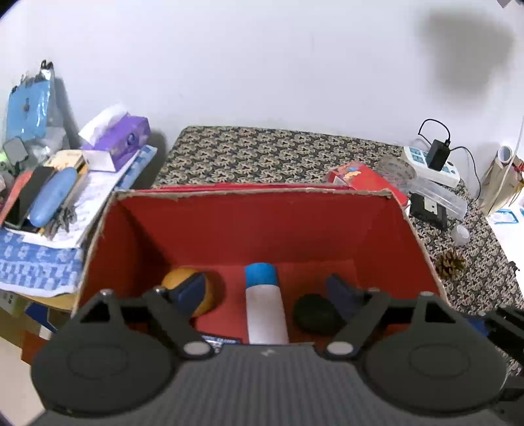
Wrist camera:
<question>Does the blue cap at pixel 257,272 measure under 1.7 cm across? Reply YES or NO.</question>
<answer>NO.</answer>
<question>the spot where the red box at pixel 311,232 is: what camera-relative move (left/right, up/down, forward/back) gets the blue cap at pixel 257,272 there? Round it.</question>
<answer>Right 6 cm; up 5 cm; back 0 cm.</answer>
